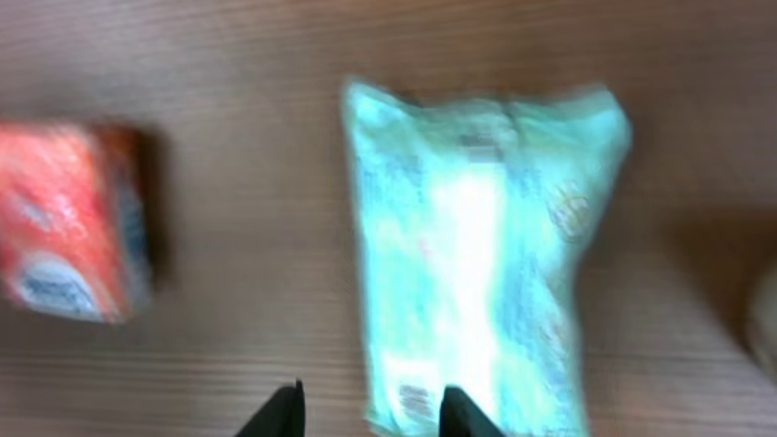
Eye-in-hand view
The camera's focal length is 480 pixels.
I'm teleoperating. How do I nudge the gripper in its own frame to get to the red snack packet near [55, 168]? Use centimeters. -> 11.3 centimetres to the left, then 2.1 centimetres up, then 9.1 centimetres forward.
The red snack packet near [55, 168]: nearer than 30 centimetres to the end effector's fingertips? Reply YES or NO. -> YES.
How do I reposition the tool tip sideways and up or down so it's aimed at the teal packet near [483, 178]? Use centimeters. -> 3.1 centimetres to the right, then 2.9 centimetres up.
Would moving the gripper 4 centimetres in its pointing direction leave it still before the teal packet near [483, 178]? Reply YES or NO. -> YES.
